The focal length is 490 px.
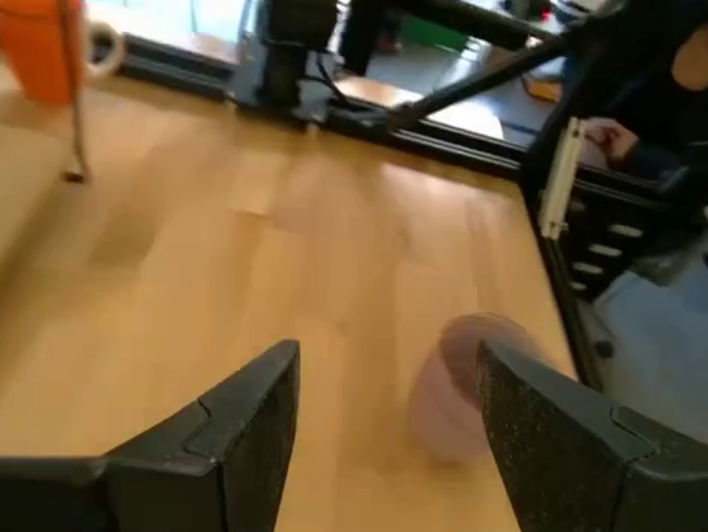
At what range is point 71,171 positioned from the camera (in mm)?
478

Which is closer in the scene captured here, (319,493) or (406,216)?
(319,493)

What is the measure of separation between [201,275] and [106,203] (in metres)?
0.12

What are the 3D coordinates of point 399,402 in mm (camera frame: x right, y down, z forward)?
(38, 115, 410)

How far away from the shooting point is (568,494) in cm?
7.1

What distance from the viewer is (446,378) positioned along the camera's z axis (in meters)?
0.32

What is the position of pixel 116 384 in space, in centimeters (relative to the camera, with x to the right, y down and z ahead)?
(-17.4, 8.7, 35.1)

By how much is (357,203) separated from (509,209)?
8.74 inches

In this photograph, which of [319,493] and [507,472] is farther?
[319,493]

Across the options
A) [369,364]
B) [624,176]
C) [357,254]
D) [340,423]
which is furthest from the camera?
[624,176]

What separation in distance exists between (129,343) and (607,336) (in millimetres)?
1924

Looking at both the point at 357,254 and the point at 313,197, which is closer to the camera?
the point at 357,254

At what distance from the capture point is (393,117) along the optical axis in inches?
25.80

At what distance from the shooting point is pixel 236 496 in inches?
2.47

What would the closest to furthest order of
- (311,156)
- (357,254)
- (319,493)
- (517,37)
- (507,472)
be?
(507,472) → (319,493) → (357,254) → (311,156) → (517,37)

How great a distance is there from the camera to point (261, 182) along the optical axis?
549mm

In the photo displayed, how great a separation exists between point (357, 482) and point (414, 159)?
44.8cm

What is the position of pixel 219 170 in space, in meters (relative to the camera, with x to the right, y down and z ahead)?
(-0.150, -0.107, 0.543)

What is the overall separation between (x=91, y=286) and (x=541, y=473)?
40.6 cm

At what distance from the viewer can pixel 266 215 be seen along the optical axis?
515 millimetres

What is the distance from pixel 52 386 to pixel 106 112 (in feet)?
1.14

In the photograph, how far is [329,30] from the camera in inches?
22.18

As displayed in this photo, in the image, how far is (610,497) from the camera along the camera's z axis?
2.41 inches
